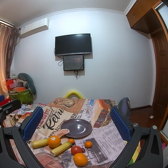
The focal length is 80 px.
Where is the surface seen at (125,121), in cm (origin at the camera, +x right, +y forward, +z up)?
(5.2, 8.2, -4.5)

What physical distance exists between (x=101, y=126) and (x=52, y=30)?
77.64 inches

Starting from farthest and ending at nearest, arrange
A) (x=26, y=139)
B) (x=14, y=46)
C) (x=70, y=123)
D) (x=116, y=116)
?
(x=14, y=46)
(x=70, y=123)
(x=116, y=116)
(x=26, y=139)

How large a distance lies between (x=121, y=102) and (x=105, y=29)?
1576 mm

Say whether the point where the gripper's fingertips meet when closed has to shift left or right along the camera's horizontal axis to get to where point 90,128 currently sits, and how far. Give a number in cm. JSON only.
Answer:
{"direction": "right", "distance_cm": 5.6}

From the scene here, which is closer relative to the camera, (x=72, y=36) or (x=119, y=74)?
(x=72, y=36)

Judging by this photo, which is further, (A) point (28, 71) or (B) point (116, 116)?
(A) point (28, 71)

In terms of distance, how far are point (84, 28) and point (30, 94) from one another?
6.255ft

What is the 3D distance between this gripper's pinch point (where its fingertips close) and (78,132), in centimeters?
37.6

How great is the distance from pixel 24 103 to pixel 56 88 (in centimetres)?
78.3

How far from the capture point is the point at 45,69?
5.069 feet

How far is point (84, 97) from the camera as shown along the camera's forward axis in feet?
5.30

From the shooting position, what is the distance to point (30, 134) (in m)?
0.07

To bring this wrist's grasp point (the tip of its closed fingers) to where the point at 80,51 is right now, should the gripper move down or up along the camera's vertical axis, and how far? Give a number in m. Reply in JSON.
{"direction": "up", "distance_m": 0.640}

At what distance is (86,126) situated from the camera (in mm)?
458

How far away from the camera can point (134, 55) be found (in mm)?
1464

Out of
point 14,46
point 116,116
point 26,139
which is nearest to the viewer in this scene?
point 26,139

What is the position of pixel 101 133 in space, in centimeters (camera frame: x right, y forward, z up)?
(11.0, 40.3, -28.9)

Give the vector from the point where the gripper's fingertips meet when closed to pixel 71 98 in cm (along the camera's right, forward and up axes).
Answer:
(-12.7, 77.0, -13.0)

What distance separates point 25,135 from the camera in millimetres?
55

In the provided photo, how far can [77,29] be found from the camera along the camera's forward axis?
4.642ft

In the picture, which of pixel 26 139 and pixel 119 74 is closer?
pixel 26 139

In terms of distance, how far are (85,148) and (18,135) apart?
37.2cm

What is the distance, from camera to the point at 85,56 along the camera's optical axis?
4.921 ft

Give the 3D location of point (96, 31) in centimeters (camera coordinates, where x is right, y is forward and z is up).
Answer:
(28.7, 141.3, 111.5)

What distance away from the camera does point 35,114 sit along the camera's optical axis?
0.09 meters

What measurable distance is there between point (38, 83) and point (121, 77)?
5.925ft
